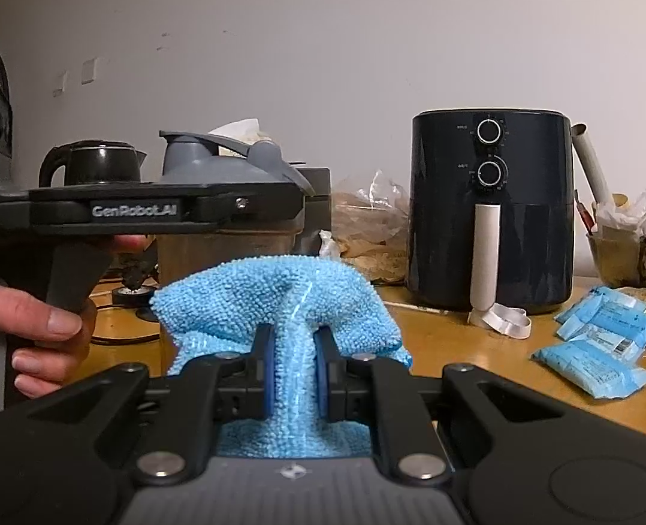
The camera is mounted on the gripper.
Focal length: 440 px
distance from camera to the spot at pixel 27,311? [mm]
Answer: 184
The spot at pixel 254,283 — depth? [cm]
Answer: 13.2
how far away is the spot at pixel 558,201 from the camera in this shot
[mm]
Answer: 574
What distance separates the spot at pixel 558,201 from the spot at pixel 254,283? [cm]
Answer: 57.7
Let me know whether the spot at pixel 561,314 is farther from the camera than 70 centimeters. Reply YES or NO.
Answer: NO.
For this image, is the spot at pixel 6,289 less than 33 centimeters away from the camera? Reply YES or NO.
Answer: YES.
